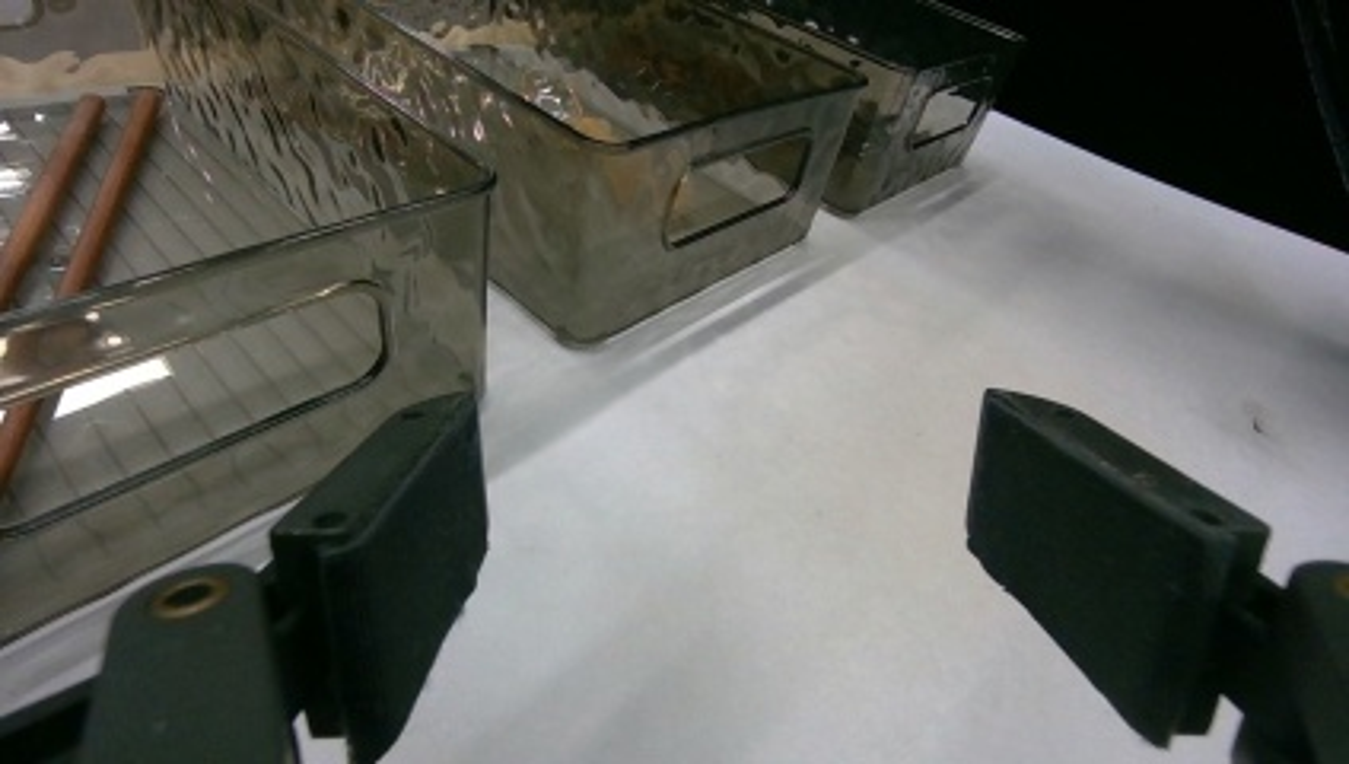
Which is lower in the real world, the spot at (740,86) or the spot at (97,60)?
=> spot at (97,60)
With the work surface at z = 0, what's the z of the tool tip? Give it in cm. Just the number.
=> 8.2
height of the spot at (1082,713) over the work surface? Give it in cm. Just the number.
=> 0.0
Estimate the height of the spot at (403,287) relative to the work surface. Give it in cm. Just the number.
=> 5.7
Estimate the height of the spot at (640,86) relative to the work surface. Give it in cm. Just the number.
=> 2.6
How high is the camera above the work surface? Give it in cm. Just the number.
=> 16.1
